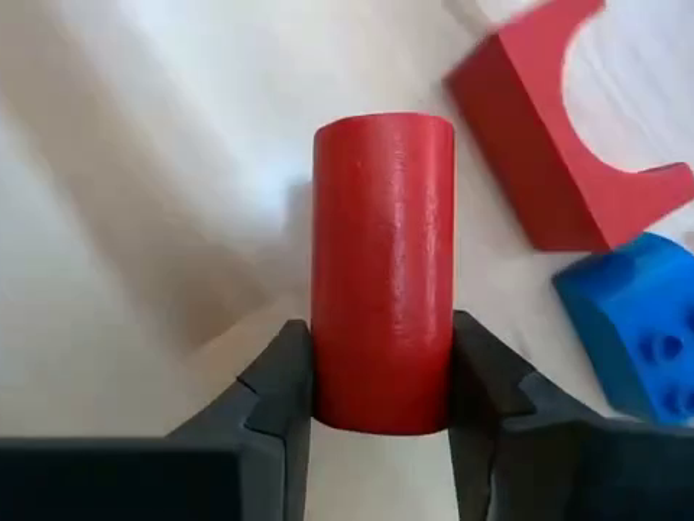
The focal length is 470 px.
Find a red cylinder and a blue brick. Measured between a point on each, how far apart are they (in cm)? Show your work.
Red cylinder: pixel (385, 275), depth: about 8.3 cm
Blue brick: pixel (649, 348), depth: about 12.1 cm
Gap across the image: about 7.8 cm
Depth gap = 12.1 - 8.3 = 3.8 cm
Straight-line distance = sqrt(gap across the image^2 + depth gap^2) = sqrt(7.8^2 + 3.8^2) = 8.7 cm
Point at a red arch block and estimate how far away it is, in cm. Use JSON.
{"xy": [570, 138], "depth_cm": 10.8}
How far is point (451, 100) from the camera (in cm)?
13.6
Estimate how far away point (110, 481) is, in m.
0.034
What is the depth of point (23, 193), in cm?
12.6
